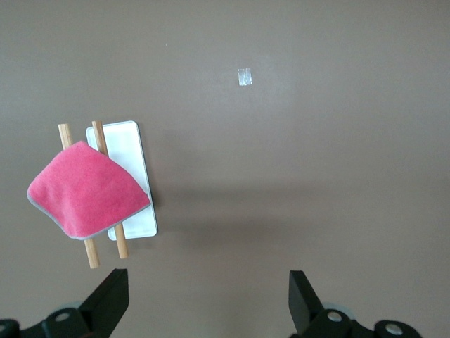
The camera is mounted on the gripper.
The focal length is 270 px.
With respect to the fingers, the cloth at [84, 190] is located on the left.
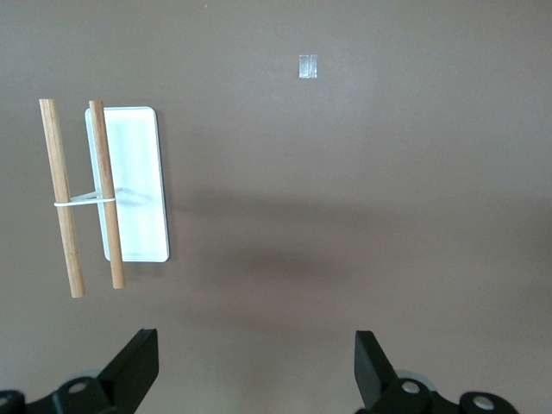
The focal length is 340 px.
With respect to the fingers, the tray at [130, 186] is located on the left.
